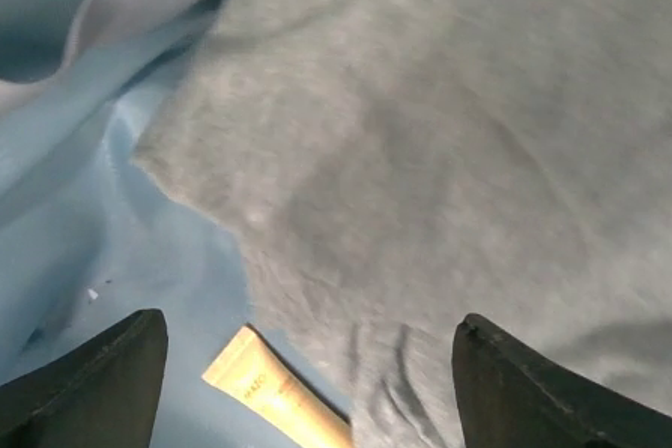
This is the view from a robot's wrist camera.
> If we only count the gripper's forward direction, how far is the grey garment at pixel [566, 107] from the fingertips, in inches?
1.9 inches ahead.
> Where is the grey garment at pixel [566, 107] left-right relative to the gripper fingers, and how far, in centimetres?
Roughly 6.5 centimetres right for the grey garment at pixel [566, 107].
